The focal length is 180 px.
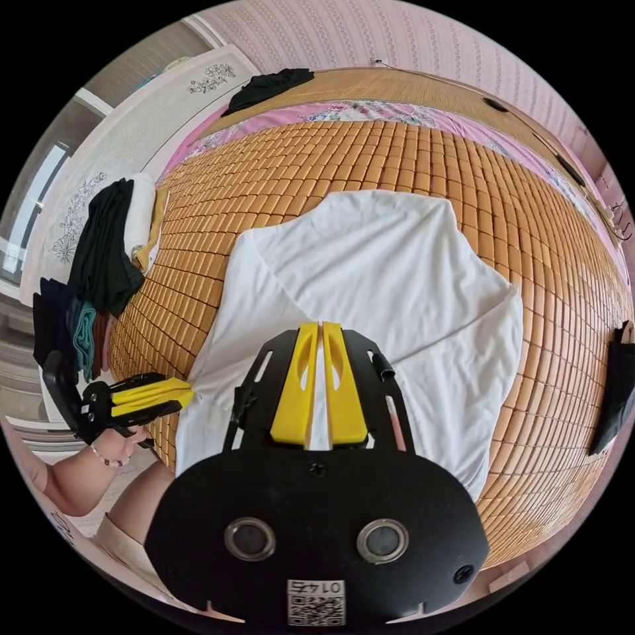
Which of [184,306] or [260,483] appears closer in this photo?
[260,483]

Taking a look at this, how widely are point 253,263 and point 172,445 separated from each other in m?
0.344

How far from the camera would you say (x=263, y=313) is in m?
0.214

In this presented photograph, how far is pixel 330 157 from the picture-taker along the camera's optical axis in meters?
0.239

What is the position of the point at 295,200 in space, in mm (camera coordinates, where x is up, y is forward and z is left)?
(176, 234, 32)

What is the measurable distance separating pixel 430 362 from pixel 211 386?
257mm

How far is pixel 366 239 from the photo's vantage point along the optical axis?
0.197 metres

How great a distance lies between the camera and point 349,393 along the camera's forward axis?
0.235 feet

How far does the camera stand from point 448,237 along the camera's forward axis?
170mm

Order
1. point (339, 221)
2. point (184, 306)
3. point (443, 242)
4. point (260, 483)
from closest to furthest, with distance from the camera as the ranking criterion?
point (260, 483) → point (443, 242) → point (339, 221) → point (184, 306)

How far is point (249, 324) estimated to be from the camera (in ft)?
0.710

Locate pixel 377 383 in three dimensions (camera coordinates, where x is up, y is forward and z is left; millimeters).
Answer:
(-26, 75, -26)

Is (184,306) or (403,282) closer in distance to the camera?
(403,282)

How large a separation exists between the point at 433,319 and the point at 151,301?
0.482 meters

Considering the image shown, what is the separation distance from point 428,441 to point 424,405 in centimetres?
3.9

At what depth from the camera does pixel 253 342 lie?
21.1cm

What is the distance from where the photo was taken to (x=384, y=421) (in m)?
0.061

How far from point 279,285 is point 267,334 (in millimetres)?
59

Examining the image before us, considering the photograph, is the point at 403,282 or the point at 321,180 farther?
the point at 321,180

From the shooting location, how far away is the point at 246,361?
20.8 cm

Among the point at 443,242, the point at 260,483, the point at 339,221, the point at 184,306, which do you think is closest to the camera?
the point at 260,483

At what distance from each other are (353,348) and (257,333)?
0.486 ft

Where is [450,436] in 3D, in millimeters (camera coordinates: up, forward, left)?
(-115, 138, -135)
